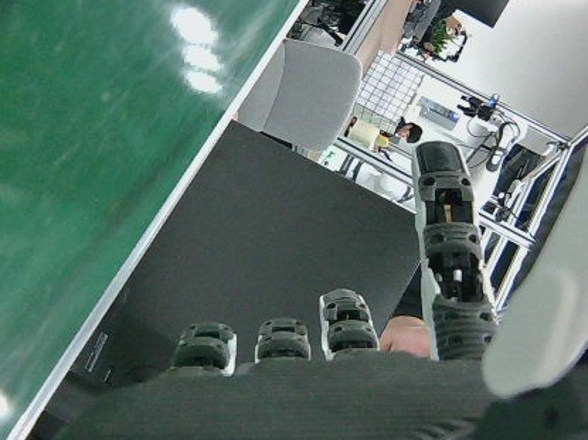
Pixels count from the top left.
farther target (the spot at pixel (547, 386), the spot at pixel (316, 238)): the spot at pixel (316, 238)
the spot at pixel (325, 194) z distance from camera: 604 mm
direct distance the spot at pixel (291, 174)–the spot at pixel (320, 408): 528 mm
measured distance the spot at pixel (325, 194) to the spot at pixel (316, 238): 41 mm
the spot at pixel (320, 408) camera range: 90 mm
